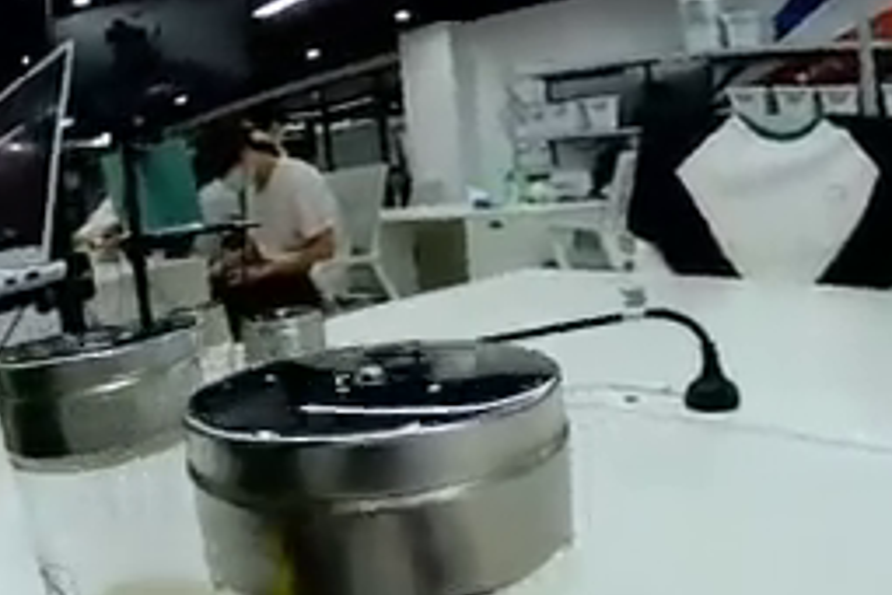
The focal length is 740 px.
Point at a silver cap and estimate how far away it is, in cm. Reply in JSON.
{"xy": [386, 481], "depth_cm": 8.0}
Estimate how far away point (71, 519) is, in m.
0.156
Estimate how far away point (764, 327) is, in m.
0.657
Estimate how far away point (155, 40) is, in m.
1.804
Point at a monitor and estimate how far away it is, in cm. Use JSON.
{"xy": [19, 148], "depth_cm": 74.8}
